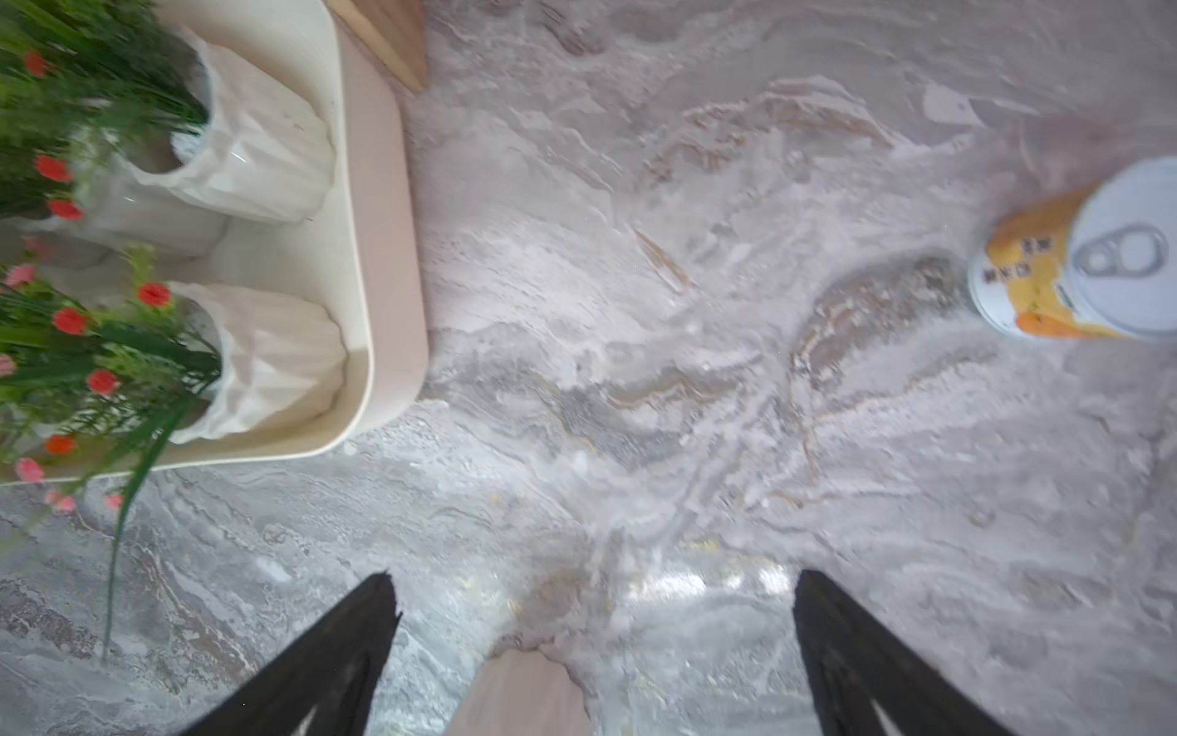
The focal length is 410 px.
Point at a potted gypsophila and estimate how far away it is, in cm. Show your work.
Position in the image: (214, 136)
Edges: (130, 176), (193, 34)
Size in the image = sqrt((193 - 130)^2 + (176 - 34)^2) = 155 px
Physical size ≈ 8.5 cm
Depth = focal length * physical size / size in the image = 410 * 8.5 / 155 = 22.5 cm
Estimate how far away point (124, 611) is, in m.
0.345
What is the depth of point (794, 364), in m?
0.265
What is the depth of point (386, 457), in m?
0.308
